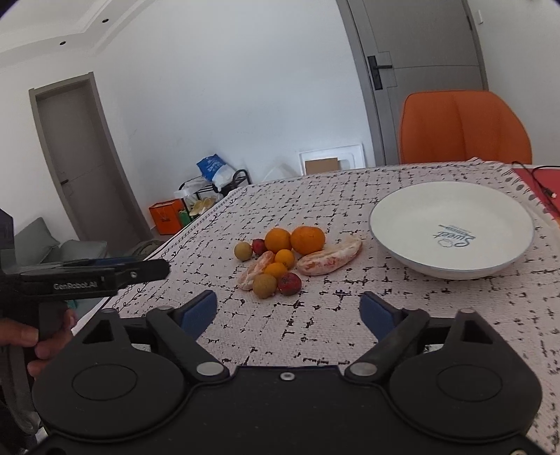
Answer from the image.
(1) What's the depth of point (x=180, y=140) in this frame (feet)?
Solution: Looks like 6.9 ft.
(2) What's the depth of point (x=283, y=201) in this frame (feet)?
Solution: Looks like 1.7 ft.
(3) What's the depth of point (x=327, y=15) in this frame (feet)?
Solution: Looks like 4.1 ft.
(4) What's the depth of point (x=183, y=133) in this frame (feet)?
Solution: Looks like 6.8 ft.
(5) What's the depth of point (x=372, y=116) in this frame (feet)?
Solution: Looks like 5.1 ft.
(6) What's the depth of point (x=438, y=32) in this frame (feet)?
Solution: Looks like 3.5 ft.
(7) At what distance from the camera does point (x=411, y=78) appear (feet)?
Solution: It's about 4.3 ft away.
(8) Please determine how far apart point (x=180, y=140) and point (x=438, y=32) are. Measure in feet.
Solution: roughly 7.3 ft
